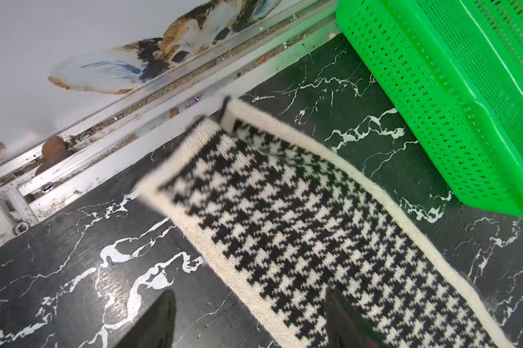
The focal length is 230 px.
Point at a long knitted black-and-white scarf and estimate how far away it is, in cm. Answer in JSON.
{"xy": [292, 225], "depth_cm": 22.9}
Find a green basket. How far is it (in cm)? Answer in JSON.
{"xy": [470, 47], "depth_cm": 32.2}
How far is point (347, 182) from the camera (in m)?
0.251
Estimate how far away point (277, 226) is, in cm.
22.7
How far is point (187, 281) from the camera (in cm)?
21.7
